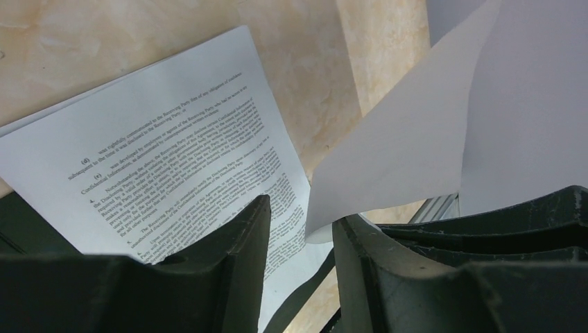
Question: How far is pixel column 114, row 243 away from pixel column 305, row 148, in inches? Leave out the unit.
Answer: 8.6

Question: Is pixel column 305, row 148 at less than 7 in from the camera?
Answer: nope

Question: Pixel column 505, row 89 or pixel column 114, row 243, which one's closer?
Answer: pixel column 114, row 243

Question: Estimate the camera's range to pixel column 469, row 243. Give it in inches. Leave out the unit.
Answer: 6.0

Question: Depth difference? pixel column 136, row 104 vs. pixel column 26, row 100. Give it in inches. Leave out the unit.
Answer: 1.6

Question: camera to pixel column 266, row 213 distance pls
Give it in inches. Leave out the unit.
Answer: 5.4

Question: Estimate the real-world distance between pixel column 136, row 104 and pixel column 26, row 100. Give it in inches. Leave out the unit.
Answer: 2.5

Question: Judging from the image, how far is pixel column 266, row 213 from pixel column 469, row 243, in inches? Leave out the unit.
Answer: 4.2

